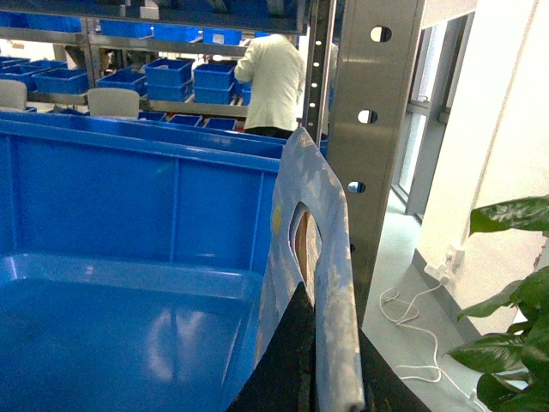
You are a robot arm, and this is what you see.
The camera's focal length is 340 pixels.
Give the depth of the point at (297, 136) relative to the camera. I'd say 14.6 cm.
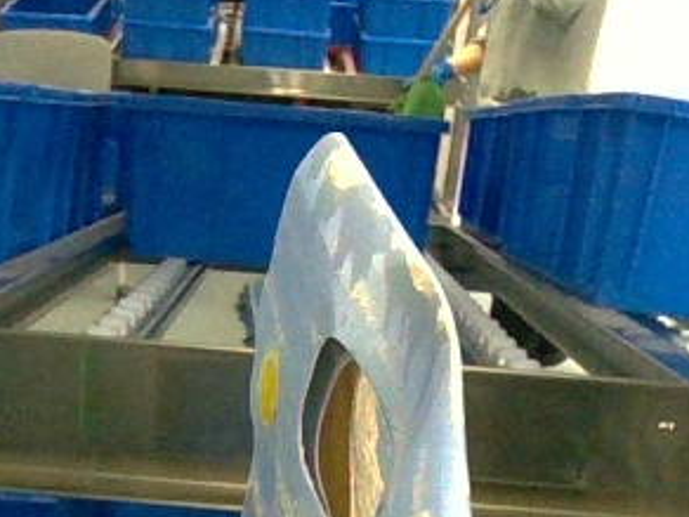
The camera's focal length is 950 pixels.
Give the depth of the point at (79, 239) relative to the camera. I'd say 89.9 cm.
